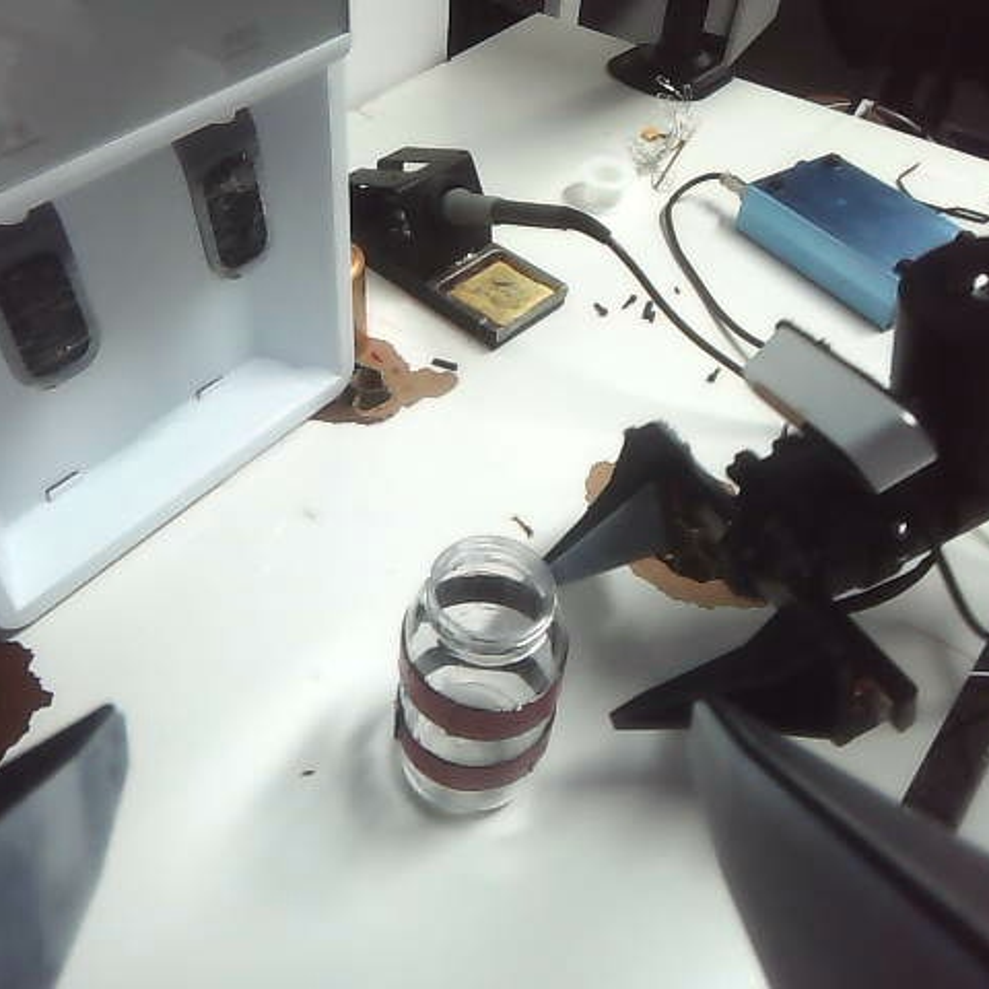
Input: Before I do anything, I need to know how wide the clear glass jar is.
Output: 5.6 centimeters.
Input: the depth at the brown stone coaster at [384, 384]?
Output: 56.0 centimeters.
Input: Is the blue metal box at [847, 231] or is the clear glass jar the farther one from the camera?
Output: The blue metal box.
